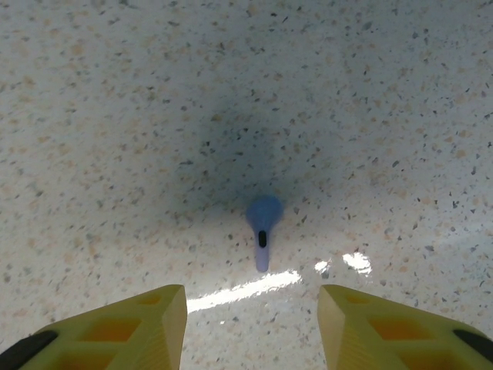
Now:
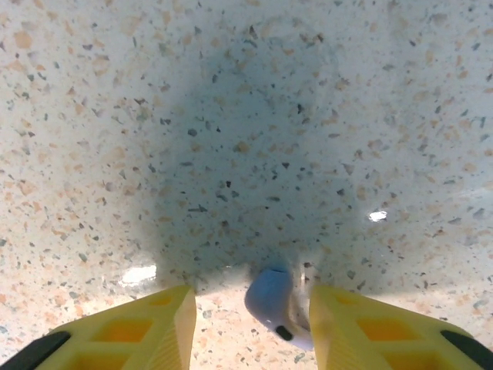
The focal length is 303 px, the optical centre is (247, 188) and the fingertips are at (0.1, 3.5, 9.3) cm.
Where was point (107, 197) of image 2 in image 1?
[122, 155]
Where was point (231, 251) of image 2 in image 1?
[210, 194]
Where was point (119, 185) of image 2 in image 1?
[132, 146]
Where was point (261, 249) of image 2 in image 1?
[231, 192]
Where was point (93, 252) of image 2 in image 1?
[108, 199]
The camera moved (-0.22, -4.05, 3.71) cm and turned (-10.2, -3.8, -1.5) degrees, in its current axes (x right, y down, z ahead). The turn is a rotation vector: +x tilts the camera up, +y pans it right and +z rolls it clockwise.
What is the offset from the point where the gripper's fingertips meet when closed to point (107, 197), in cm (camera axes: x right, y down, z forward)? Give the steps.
Match in image 1: (122, 155)
Lens distortion: small
With the camera's turn undone = (122, 155) rotated by (10.2, 3.8, 1.5) degrees = (142, 97)
Parallax in y = 97 − 197 = -100 px
Pixels from centre = 97 − 188 = -91 px
Depth = (focal length × move down − pixels from centre × move ahead) ÷ parallax = (303 × (-4.05) − (-91) × 3.71) ÷ (-100) = (-1227.15 − (-337.61)) ÷ (-100) = -889.54 ÷ (-100) = 8.9 cm
Right of the camera = (x − centre x) × depth ÷ focal length = (107 − 247) × 8.9 ÷ 303 = -4.1 cm
Down from the camera = (y − centre y) × depth ÷ focal length = (197 − 188) × 8.9 ÷ 303 = 0.3 cm
Offset = (right, down, depth) − fingertips = (-4.1, 0.3, 8.9) − (0.1, 3.5, 9.3) = (-4.2, -3.2, -0.4) cm
Between the fingers? no
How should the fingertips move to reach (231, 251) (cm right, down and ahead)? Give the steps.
Match in image 1: (210, 194)
Lens distortion: small
With the camera's turn undone = (210, 194) rotated by (10.2, 3.8, 1.5) degrees = (231, 139)
Parallax in y = 139 − 251 = -112 px
Pixels from centre = 139 − 188 = -49 px
Depth = (focal length × move down − pixels from centre × move ahead) ÷ parallax = (303 × (-4.05) − (-49) × 3.71) ÷ (-112) = (-1227.15 − (-181.79)) ÷ (-112) = -1045.36 ÷ (-112) = 9.3 cm
Right of the camera = (x − centre x) × depth ÷ focal length = (231 − 247) × 9.3 ÷ 303 = -0.5 cm
Down from the camera = (y − centre y) × depth ÷ focal length = (251 − 188) × 9.3 ÷ 303 = 1.9 cm
Offset = (right, down, depth) − fingertips = (-0.5, 1.9, 9.3) − (0.1, 3.5, 9.3) = (-0.6, -1.6, 0.0) cm
Between the fingers? maybe
